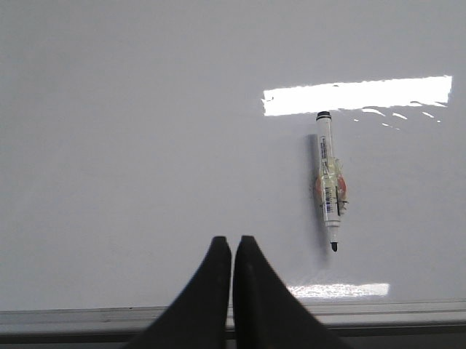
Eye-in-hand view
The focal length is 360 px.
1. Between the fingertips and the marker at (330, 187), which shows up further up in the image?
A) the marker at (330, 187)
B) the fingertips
A)
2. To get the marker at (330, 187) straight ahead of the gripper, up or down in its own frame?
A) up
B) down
B)
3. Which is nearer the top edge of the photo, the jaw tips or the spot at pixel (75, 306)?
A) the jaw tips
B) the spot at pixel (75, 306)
A)
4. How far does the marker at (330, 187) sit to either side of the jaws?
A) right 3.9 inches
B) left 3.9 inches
A)
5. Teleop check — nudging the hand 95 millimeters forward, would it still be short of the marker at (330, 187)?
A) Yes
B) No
A)
